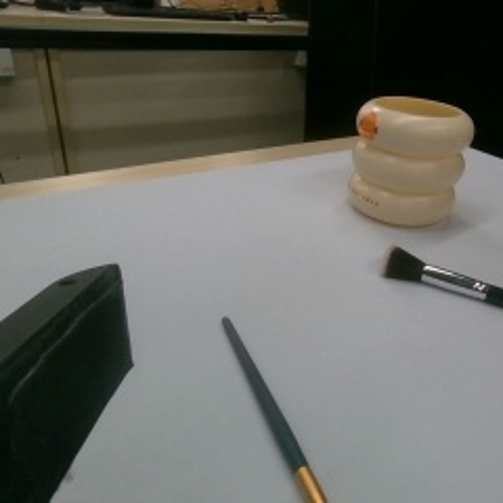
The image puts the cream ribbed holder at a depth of 38.1 centimeters.
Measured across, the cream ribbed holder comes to 9.9 centimeters.
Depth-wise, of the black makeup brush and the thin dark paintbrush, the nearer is the thin dark paintbrush.
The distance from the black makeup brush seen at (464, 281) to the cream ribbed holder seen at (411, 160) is 11.7 centimeters.
